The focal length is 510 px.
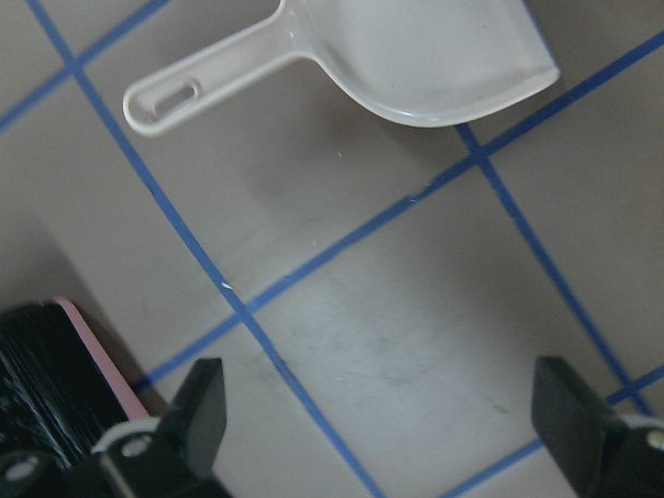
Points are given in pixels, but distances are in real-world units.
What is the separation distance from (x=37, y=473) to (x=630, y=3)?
0.467 m

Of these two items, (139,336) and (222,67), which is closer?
(222,67)

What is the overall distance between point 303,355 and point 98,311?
0.602ft

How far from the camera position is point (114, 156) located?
430 mm

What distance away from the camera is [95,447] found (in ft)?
1.365

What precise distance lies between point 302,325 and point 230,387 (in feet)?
0.284

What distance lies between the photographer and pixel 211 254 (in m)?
0.438

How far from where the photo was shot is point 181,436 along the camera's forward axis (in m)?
0.109

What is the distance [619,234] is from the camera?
0.415 metres

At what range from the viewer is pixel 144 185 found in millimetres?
432

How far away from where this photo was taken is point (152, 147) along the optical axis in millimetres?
427

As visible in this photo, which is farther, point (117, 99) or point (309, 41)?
point (117, 99)

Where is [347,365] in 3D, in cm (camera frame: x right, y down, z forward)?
(1.4, 10.1, 44.6)

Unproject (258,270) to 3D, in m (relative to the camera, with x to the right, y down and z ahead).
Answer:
(-0.062, 0.019, 0.438)

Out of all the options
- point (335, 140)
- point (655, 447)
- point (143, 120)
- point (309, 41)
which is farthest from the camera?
point (335, 140)

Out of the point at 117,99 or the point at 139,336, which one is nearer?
the point at 117,99

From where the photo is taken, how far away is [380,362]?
0.444 m

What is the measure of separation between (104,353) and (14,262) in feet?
0.366

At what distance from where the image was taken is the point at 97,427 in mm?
422

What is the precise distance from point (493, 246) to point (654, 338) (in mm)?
158

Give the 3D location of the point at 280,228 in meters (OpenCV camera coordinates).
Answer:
(-0.043, -0.017, 0.431)

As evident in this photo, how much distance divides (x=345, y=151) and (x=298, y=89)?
6.2cm

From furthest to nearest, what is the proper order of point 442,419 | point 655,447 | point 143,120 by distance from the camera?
point 442,419 > point 143,120 > point 655,447
